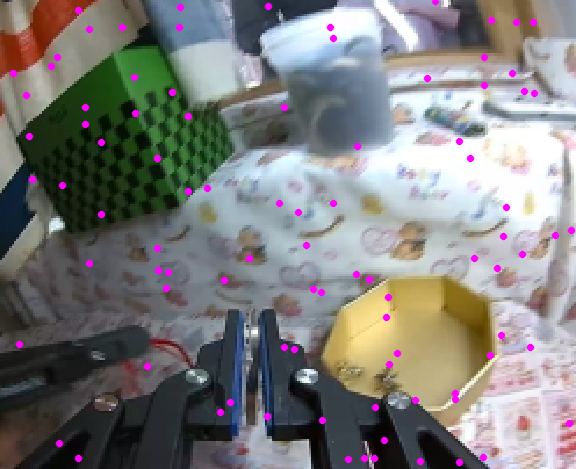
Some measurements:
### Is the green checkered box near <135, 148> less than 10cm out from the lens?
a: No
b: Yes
a

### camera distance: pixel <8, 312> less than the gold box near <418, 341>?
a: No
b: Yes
a

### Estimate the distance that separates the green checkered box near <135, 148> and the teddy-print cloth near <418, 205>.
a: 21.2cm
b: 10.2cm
a

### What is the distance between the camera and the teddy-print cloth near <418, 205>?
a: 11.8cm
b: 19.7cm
b

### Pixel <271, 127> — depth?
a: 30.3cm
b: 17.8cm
a

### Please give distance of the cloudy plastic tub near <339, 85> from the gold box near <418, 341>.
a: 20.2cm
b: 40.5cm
a

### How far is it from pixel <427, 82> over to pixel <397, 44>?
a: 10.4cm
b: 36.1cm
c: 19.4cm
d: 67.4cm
a

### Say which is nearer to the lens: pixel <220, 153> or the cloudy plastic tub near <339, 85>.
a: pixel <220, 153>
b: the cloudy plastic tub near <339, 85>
b

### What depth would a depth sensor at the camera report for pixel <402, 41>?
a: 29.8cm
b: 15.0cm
a

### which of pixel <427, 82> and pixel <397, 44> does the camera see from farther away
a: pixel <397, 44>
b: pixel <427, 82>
a

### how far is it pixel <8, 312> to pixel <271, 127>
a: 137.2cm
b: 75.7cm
b

